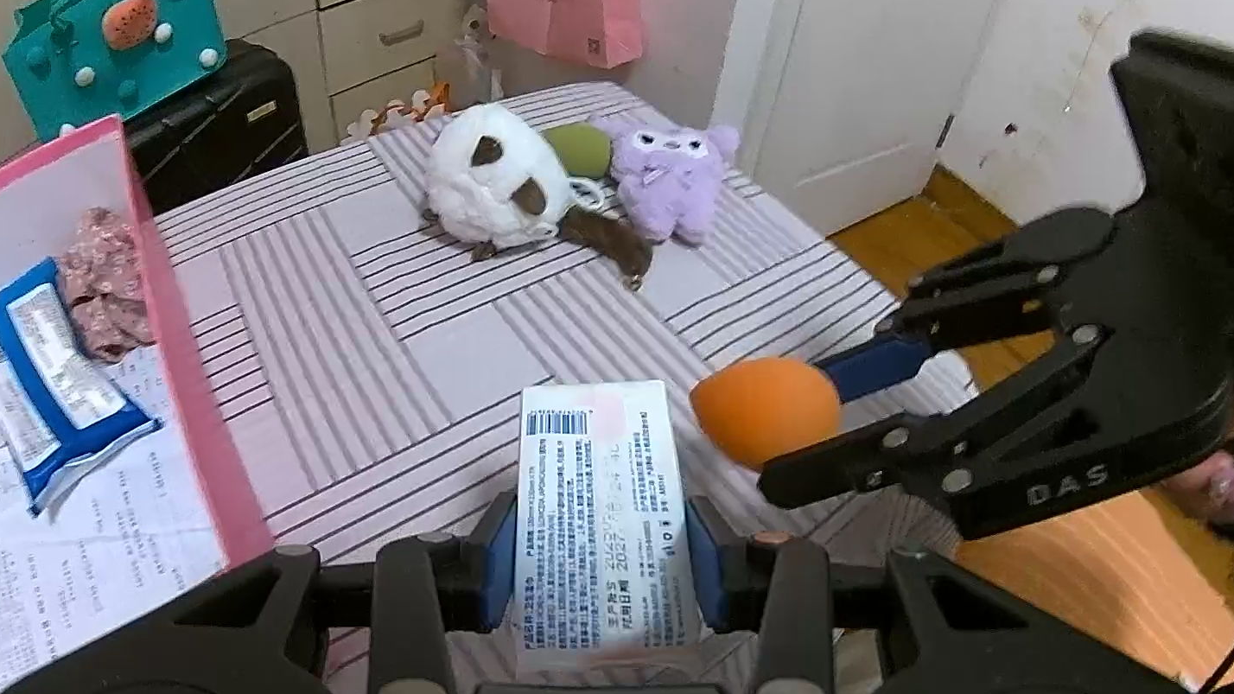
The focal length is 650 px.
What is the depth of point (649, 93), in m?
0.986
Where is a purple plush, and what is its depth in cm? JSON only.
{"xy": [669, 174], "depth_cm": 37.8}
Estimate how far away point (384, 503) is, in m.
0.262
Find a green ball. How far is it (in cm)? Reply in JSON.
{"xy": [582, 147], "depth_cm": 39.4}
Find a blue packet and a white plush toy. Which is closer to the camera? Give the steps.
Blue packet: at (60, 408), depth ≈ 23.2 cm
White plush toy: at (501, 190), depth ≈ 32.9 cm
Depths: 23.2 < 32.9
Closer to the camera: blue packet
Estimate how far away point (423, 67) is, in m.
1.235
